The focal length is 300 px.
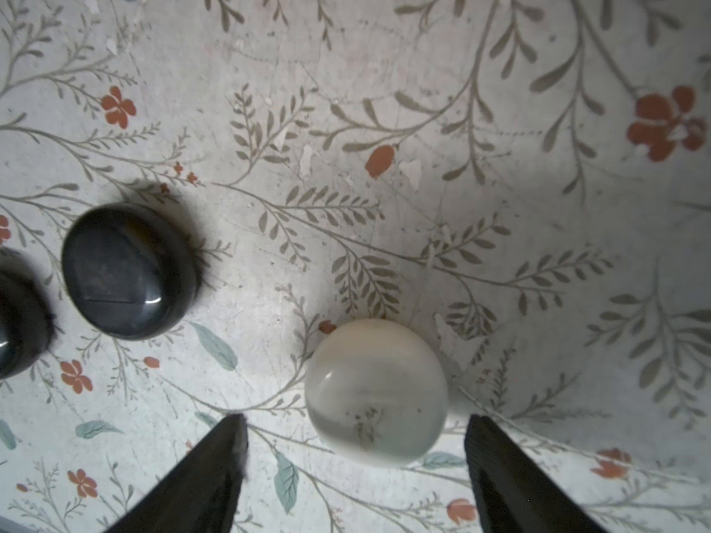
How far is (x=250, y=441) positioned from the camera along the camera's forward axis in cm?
13.9

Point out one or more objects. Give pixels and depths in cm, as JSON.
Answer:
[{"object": "pale case", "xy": [375, 391], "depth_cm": 9.6}]

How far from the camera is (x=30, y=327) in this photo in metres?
0.137

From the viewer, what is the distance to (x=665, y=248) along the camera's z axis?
90mm

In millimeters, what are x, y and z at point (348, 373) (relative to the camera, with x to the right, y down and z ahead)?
(-2, 32, 97)

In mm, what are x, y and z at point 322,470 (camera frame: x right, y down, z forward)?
(-15, 85, 135)

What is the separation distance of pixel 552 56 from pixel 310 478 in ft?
0.567

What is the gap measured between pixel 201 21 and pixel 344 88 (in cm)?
5.6

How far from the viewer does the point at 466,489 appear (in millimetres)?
122

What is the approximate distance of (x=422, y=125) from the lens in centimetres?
9.5

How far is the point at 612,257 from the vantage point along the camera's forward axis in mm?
93

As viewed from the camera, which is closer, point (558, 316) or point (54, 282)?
point (558, 316)

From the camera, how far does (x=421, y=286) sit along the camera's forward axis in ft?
0.353

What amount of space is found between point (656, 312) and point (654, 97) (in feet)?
0.198

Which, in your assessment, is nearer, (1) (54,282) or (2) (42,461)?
(1) (54,282)

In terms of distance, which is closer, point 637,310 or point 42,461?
point 637,310

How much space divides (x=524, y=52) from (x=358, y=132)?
0.053 metres

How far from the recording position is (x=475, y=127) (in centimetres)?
9.2
